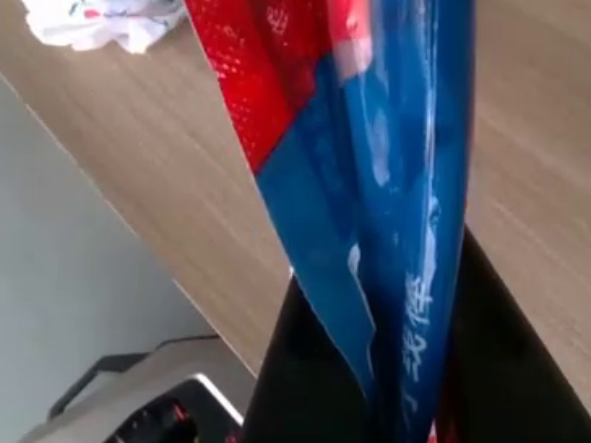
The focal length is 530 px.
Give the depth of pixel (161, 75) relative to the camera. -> ~19 inches.
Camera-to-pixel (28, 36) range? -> ~21 inches.
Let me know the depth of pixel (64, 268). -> ~51 inches.
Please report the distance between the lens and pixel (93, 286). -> ~50 inches.
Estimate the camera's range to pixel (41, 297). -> ~50 inches.
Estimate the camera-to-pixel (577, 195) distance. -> ~14 inches.
